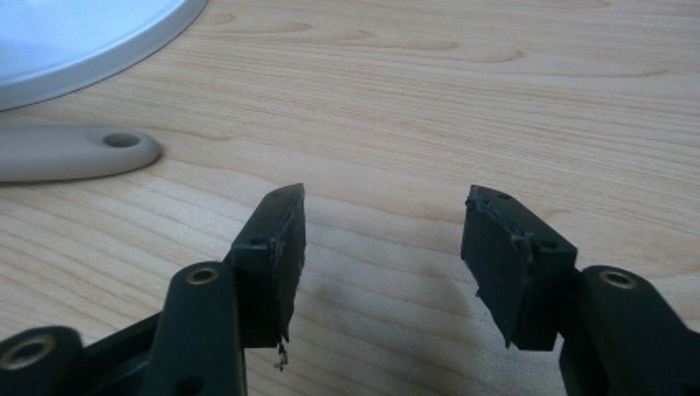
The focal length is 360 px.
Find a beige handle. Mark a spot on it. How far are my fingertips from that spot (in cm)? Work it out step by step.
Where the fingertips would meet: pixel (377, 218), depth ~ 11.2 cm
Beige handle: pixel (47, 152), depth ~ 13.5 cm
Forward = object depth - fingertip depth = 13.5 - 11.2 = 2.3 cm
Right of the fingertips ~ -12.3 cm
Down from the fingertips ~ -2.4 cm
Straight-line distance = sqrt(forward**2 + right**2 + down**2) = sqrt(2.3**2 + (-12.3)**2 + (-2.4)**2) = 12.7 cm
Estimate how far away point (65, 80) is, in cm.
17.7
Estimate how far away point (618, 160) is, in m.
0.141
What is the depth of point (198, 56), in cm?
19.6
